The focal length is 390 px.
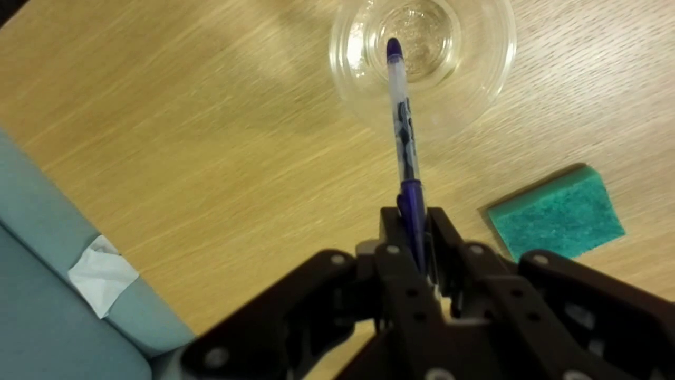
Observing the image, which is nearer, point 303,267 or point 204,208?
point 303,267

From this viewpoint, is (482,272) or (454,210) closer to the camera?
(482,272)

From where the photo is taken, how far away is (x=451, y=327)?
0.091 metres

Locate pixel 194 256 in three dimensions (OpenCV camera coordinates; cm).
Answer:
(-13.6, 6.1, 36.2)

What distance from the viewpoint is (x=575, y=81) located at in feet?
0.876

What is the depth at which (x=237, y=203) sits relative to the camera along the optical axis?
332 mm

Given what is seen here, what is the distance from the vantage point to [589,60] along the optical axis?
260 millimetres

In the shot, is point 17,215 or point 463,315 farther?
point 17,215

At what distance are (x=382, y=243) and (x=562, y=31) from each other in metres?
0.216

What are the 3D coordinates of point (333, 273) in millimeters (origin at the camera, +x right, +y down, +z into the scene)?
(-2, 24, 112)

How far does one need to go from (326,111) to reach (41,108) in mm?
234

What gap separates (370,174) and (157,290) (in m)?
0.245

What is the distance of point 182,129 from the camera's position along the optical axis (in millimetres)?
308

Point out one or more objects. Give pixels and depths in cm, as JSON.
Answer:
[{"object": "pen", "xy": [405, 137], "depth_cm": 16.1}]

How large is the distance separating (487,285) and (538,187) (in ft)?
0.771

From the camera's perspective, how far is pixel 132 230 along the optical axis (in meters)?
0.356

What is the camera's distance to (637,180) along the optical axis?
0.969ft

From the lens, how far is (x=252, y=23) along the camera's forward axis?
0.268 meters
